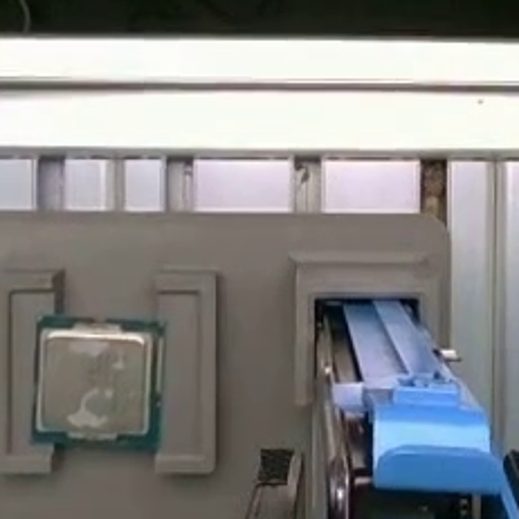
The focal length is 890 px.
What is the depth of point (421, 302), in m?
0.24
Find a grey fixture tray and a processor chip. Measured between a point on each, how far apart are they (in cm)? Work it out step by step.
Grey fixture tray: pixel (90, 248), depth ≈ 26.7 cm
Processor chip: pixel (99, 383), depth ≈ 25.6 cm
Gap in the image plane ≈ 3.8 cm
Depth gap = 26.7 - 25.6 = 1.1 cm
Distance = √(gap in the image plane² + depth gap²) = √(3.8² + 1.1²) = 4.0 cm
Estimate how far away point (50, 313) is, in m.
0.26
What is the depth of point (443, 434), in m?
0.14
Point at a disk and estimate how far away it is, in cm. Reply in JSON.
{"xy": [405, 387], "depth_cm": 15.3}
